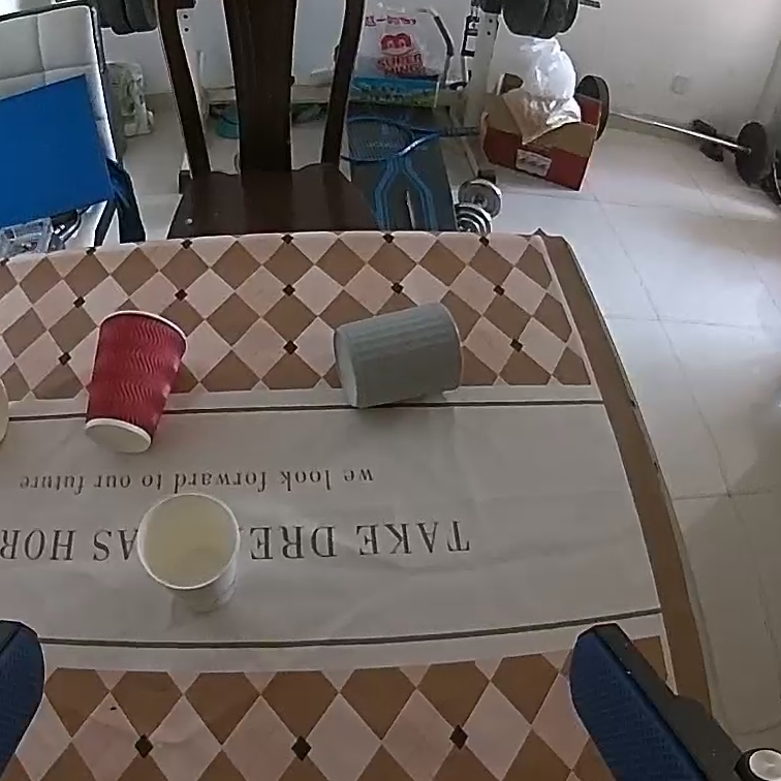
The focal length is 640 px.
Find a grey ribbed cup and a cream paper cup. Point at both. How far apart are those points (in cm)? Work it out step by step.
Grey ribbed cup: pixel (399, 356), depth ≈ 55.2 cm
Cream paper cup: pixel (192, 551), depth ≈ 46.3 cm
Offset in the image plane ≈ 22.7 cm
Depth offset = 55.2 - 46.3 = 8.9 cm
Distance = √(offset in the image plane² + depth offset²) = √(22.7² + 8.9²) = 24.4 cm
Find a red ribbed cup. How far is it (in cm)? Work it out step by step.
Pixel: (133, 382)
Edges: (114, 449), (148, 313)
Size in pixels = √((148 - 114)² + (449 - 313)²) = 140 px
Actual size ≈ 12.7 cm
Distance from the camera = focal length · actual size / size in pixels = 640 · 12.7 / 140 = 58.1 cm
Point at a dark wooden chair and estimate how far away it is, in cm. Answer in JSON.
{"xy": [264, 96], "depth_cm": 121.5}
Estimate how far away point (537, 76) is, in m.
1.735
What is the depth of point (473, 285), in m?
0.701
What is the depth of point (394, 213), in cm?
169.3
